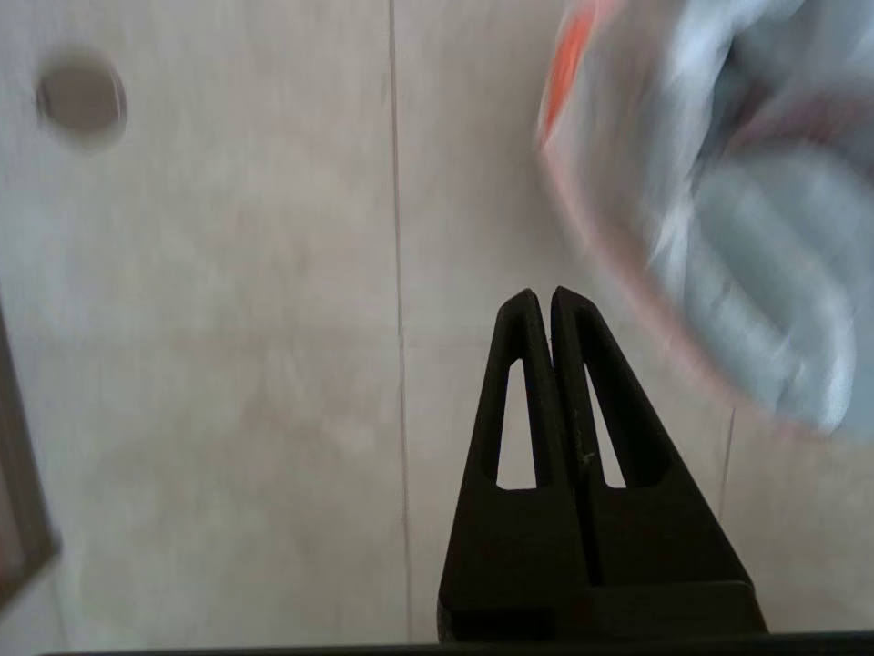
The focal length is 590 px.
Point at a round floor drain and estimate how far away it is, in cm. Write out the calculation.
Position in the image: (83, 97)
Endpoints: (78, 54), (83, 145)
Size in pixels = √((83 - 78)² + (145 - 54)²) = 91 px
Physical size ≈ 6.3 cm
Depth = focal length × physical size / size in pixels = 590 × 6.3 / 91 = 40.8 cm
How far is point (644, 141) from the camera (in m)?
0.207
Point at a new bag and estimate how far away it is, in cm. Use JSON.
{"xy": [825, 227], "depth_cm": 27.4}
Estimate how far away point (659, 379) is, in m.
0.539
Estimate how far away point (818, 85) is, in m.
0.285
